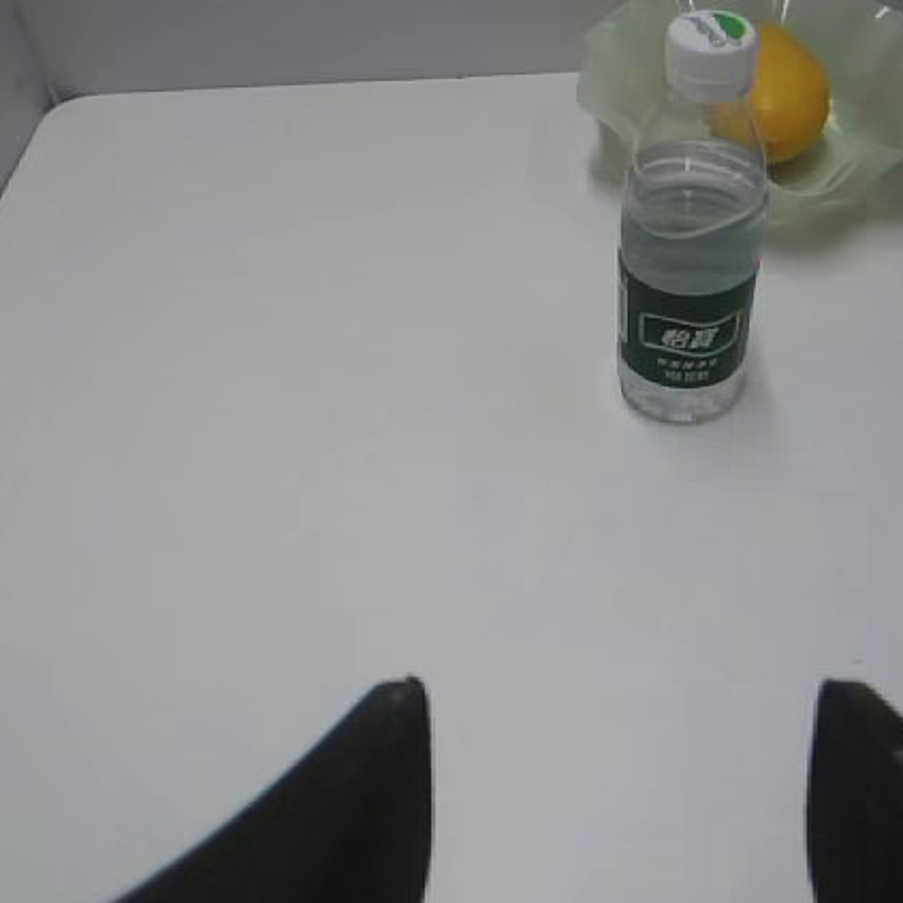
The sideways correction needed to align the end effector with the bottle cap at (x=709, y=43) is 4 centimetres to the right.
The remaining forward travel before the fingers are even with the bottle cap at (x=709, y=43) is 29 centimetres.
